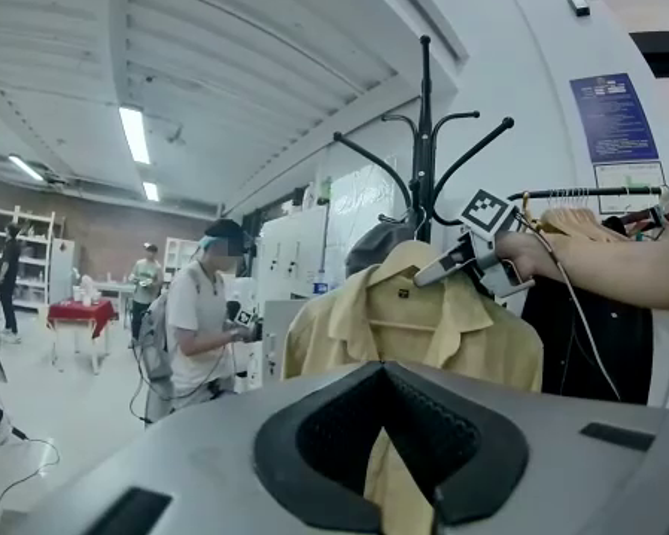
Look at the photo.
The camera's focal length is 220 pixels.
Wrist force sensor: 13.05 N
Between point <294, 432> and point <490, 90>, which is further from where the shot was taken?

point <490, 90>

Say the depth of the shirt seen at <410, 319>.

0.38 m

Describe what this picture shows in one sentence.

A hand-held gripper on someone's arm reaches toward a yellow collared shirt on a hanger by a black coat stand, while other people stand in the bright, white-floored room behind.

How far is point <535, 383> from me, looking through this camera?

0.26 m

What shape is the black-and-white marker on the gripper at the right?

Square

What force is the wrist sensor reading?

The wrist force sensor reads 13.05 N.

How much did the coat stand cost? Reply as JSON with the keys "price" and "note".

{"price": null, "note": "The photo doesn't show what the coat stand cost, so I can't tell."}

